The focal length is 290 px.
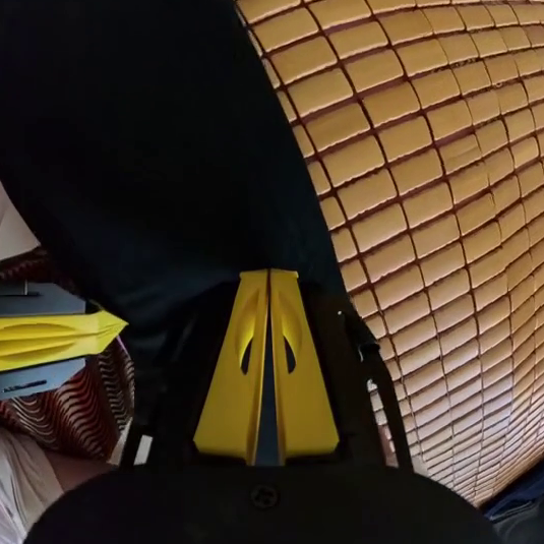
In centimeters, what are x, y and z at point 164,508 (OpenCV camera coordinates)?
(-2.0, 4.4, 4.0)

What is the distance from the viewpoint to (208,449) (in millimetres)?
57

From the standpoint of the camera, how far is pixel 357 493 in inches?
1.72

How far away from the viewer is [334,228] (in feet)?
0.615

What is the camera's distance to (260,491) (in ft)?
0.148

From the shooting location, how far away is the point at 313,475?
0.047 meters

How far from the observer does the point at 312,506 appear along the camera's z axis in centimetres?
4.2

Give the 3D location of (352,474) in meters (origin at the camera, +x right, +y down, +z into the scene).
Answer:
(0.016, 0.040, 0.047)

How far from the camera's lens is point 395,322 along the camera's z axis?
213 millimetres

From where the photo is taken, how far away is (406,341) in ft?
0.720

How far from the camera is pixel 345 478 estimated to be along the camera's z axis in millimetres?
46

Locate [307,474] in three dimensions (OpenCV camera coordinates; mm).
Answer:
(7, 39, 47)
